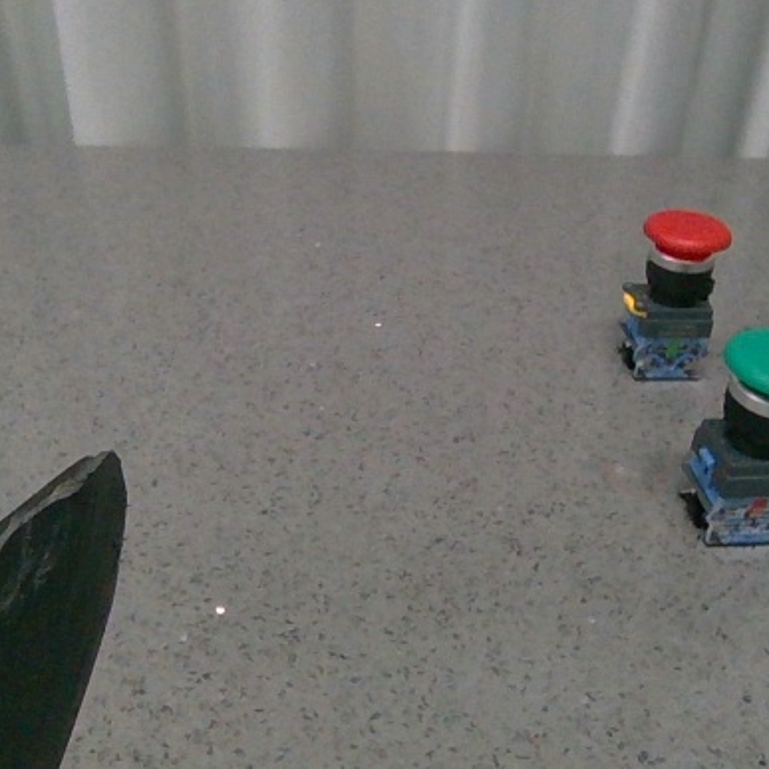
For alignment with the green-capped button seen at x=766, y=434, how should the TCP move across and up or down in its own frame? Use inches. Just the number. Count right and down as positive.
[+5.0, +4.1]
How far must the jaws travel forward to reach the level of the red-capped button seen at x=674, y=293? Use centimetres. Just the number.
23.6
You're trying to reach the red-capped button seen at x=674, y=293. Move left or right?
right
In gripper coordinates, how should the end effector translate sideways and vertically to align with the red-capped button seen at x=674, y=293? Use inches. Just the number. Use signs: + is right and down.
[+5.2, +4.3]
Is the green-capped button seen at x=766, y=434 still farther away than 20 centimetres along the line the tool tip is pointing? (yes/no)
No
